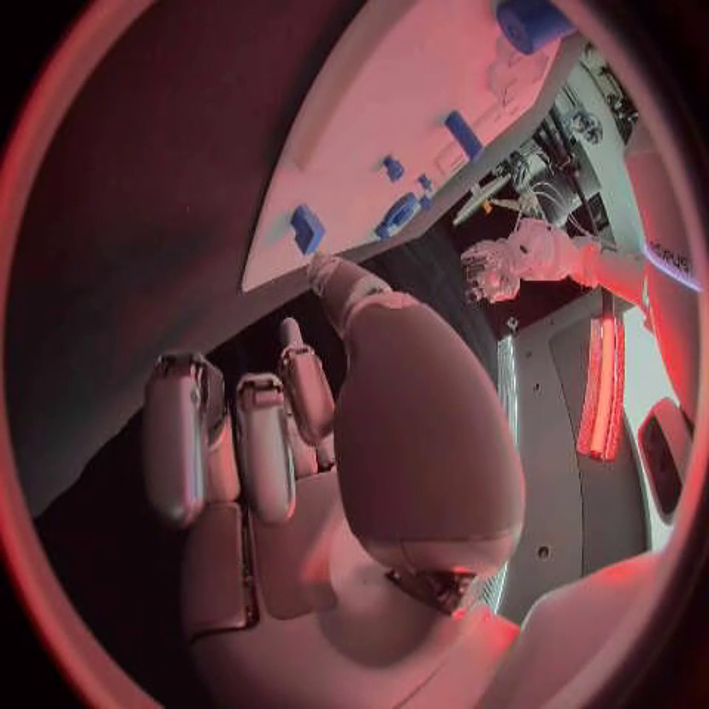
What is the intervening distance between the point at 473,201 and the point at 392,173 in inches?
66.61

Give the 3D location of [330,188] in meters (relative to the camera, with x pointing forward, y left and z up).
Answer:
(0.133, 0.015, 0.103)

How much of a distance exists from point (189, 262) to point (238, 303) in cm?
9.4

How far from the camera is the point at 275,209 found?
113 millimetres

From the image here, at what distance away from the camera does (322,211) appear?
0.510 ft

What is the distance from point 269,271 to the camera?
0.583ft

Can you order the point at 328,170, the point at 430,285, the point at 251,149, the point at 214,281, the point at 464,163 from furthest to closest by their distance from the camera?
the point at 430,285 → the point at 464,163 → the point at 214,281 → the point at 328,170 → the point at 251,149

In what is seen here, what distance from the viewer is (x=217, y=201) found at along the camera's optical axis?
8.1 cm

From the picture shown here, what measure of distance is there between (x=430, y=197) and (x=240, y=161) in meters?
0.402

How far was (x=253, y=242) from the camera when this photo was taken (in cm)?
12.6

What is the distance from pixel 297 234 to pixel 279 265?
5.6cm

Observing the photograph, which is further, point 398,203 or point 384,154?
point 398,203

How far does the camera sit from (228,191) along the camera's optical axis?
81 mm

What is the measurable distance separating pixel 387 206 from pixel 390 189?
0.038 m

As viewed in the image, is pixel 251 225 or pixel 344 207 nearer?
pixel 251 225

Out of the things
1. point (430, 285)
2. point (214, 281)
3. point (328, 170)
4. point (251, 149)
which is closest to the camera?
point (251, 149)

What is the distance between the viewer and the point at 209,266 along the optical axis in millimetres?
114

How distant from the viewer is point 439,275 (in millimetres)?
1713

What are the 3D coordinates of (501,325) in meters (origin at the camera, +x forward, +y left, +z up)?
(2.288, -2.136, 0.330)

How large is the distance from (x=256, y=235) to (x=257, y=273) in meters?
0.047

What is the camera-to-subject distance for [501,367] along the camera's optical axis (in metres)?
2.070

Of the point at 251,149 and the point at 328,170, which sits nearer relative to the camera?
the point at 251,149

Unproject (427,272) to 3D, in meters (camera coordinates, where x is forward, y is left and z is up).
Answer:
(1.575, -0.676, 0.570)
